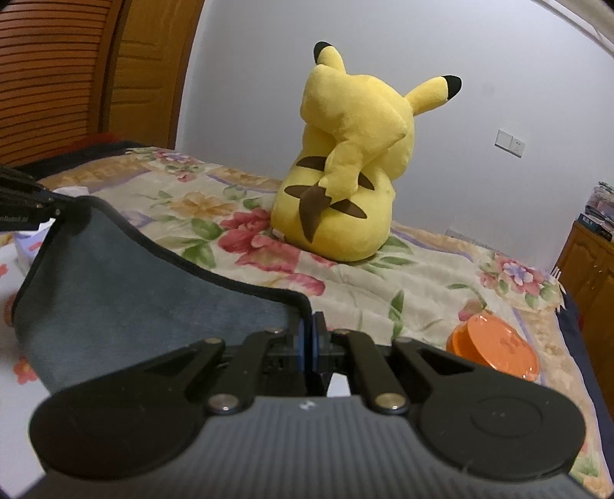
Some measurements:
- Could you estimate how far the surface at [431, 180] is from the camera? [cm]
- The depth is 135.9 cm.
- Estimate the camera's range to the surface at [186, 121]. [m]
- 1.666 m.
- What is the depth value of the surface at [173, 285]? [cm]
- About 17.5 cm from the camera.
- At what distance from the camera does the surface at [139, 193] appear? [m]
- 0.580 m.
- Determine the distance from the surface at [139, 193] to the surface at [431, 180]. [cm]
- Around 132.3 cm.
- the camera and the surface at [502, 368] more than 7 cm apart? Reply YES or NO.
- YES
